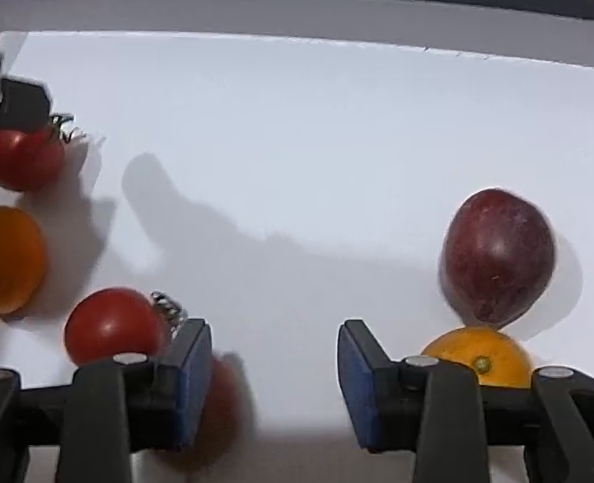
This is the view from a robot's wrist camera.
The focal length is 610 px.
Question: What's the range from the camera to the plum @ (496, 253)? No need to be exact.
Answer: approx. 18 cm

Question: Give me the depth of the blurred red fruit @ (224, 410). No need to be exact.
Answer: approx. 21 cm

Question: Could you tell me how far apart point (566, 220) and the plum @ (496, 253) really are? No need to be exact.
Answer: approx. 5 cm

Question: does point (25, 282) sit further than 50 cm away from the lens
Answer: no

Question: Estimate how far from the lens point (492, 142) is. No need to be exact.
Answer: approx. 23 cm

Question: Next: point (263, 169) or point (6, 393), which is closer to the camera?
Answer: point (6, 393)

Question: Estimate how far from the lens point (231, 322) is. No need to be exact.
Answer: approx. 22 cm

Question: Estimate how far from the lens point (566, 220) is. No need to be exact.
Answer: approx. 21 cm

